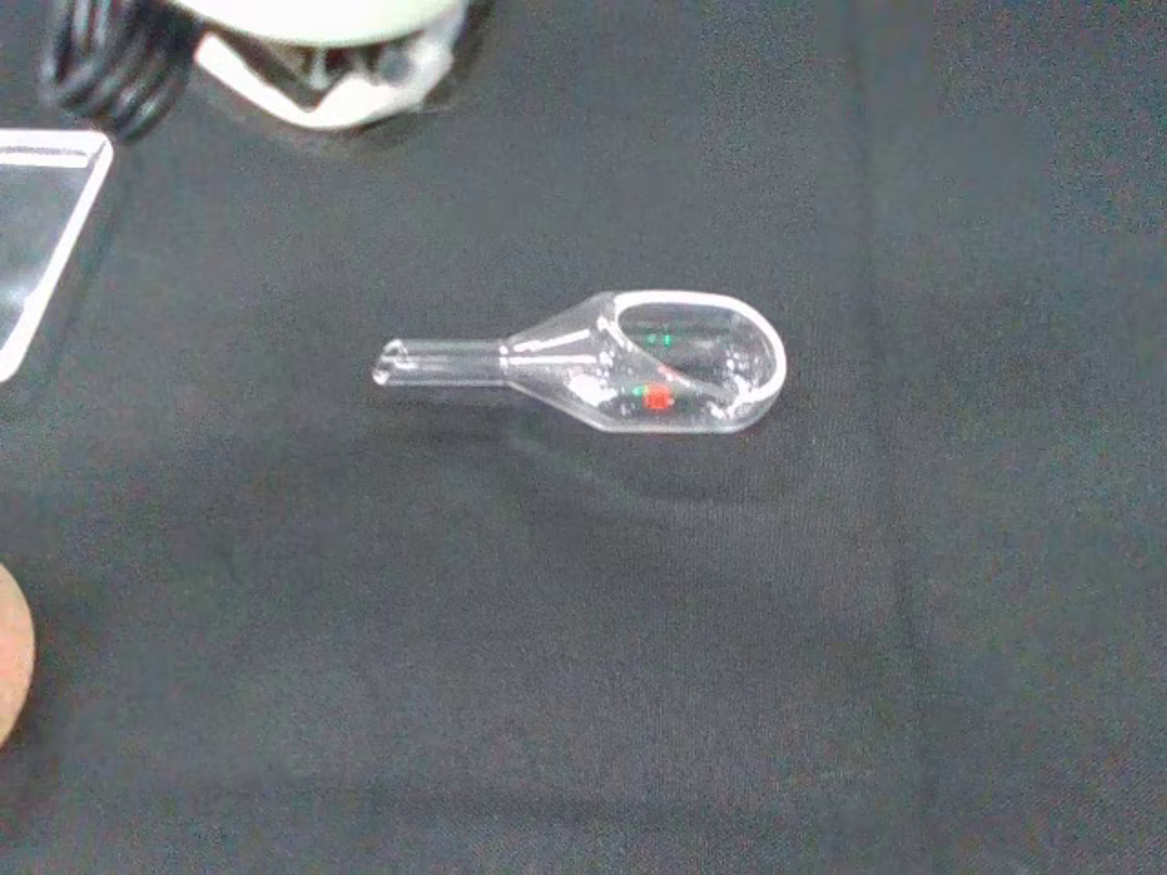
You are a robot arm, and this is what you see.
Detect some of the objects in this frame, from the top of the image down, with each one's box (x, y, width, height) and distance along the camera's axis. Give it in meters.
- clear glass scoop: [372, 292, 414, 142], 0.285 m
- orange round object: [0, 565, 35, 179], 0.256 m

